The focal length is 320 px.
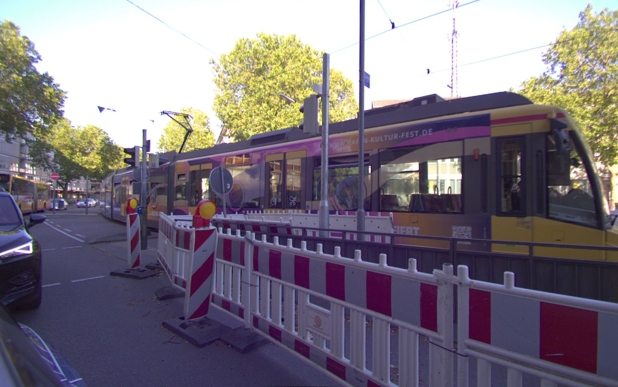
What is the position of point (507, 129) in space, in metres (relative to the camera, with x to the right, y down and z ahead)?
(3.30, -0.99, 5.21)

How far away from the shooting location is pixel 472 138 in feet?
18.0

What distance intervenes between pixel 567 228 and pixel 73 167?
241 feet

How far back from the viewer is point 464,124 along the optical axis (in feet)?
18.2

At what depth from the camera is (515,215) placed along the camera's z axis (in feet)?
16.8

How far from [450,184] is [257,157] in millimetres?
5266

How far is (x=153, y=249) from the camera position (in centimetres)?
926

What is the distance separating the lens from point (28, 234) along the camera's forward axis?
4.30 m

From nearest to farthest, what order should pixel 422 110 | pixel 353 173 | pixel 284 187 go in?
pixel 422 110, pixel 353 173, pixel 284 187

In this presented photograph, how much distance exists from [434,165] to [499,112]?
50.6 inches

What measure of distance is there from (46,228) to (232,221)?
13.8 meters

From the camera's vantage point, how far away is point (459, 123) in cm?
561

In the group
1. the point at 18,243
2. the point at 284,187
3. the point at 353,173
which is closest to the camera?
the point at 18,243

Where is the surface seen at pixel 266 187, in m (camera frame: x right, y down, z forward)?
(-1.03, -0.14, 8.68)

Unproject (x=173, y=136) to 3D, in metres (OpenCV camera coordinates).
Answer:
(-23.92, -9.81, 58.53)

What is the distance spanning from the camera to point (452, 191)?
221 inches

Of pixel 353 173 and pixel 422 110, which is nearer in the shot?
pixel 422 110

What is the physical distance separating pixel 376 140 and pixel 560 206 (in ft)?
10.5

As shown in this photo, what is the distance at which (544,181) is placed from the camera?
6.39 m

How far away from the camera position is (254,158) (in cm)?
920

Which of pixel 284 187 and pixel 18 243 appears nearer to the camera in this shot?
pixel 18 243

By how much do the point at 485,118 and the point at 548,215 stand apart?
5.77 feet

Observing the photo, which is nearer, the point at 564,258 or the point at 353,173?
the point at 564,258
